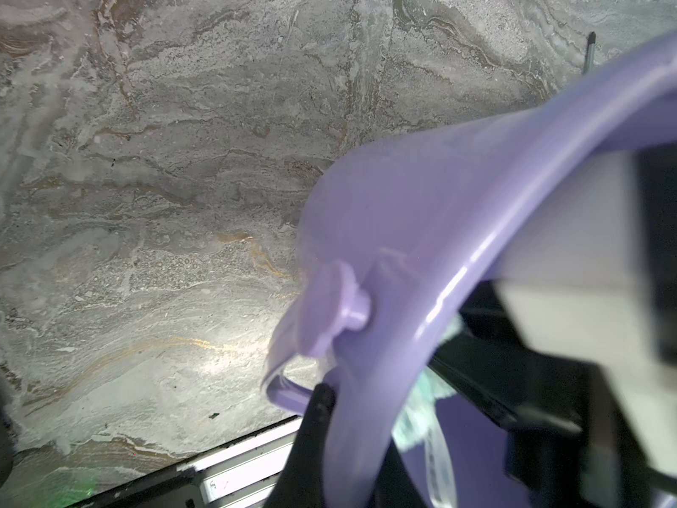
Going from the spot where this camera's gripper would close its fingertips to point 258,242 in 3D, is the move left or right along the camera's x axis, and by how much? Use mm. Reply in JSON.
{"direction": "left", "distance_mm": 71}

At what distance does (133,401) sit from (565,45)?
0.53m

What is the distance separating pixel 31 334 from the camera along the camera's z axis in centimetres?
21.7

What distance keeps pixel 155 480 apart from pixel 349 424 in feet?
0.88

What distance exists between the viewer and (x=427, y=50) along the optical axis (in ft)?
0.87

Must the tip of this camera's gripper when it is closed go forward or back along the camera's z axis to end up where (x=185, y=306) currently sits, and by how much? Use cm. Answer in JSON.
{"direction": "forward", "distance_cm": 13.9}

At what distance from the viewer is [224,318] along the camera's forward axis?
0.24m

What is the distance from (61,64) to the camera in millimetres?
204

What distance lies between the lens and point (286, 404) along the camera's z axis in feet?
0.42

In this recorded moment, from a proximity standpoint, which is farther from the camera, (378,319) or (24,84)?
(24,84)

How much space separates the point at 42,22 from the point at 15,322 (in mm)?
198

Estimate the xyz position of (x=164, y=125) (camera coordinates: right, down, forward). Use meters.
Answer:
(-0.134, -0.094, 0.222)

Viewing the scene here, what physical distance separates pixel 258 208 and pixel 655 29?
0.52m

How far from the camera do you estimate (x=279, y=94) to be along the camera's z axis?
23.8 centimetres

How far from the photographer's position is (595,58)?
0.31 metres

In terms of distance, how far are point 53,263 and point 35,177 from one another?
0.06 metres

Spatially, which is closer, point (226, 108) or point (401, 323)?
point (401, 323)

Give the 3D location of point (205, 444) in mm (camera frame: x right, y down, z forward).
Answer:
(-111, 149, 247)

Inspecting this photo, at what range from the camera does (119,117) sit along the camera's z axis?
0.21 meters

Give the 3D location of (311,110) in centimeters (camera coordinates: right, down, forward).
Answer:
(-2.3, -11.7, 24.5)

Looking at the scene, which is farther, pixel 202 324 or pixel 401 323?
pixel 202 324

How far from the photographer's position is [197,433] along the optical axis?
0.803 ft

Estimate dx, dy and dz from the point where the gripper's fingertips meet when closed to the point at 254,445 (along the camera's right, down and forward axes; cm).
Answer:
(-7.6, 10.7, 15.6)

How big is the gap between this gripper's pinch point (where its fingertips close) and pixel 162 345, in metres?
0.20

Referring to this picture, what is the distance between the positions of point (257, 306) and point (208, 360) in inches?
2.21
